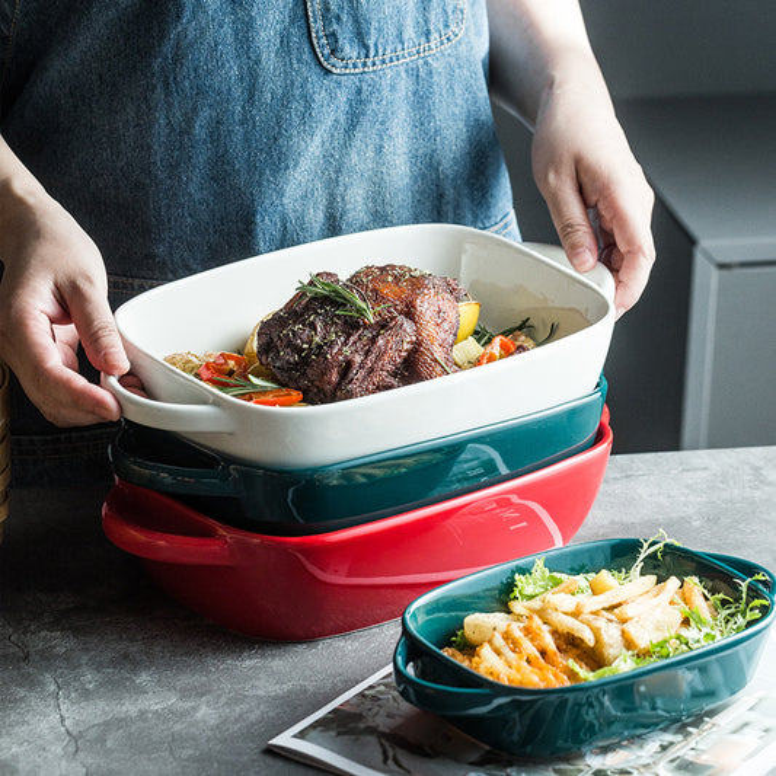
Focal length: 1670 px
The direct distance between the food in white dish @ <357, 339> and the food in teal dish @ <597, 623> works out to 0.263 metres.
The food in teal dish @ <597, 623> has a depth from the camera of 0.921 metres.
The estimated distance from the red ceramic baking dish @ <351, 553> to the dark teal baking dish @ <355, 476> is 0.050 metres.
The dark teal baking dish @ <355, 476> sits 0.979 metres from the camera.
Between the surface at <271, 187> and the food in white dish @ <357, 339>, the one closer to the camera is the food in white dish @ <357, 339>.
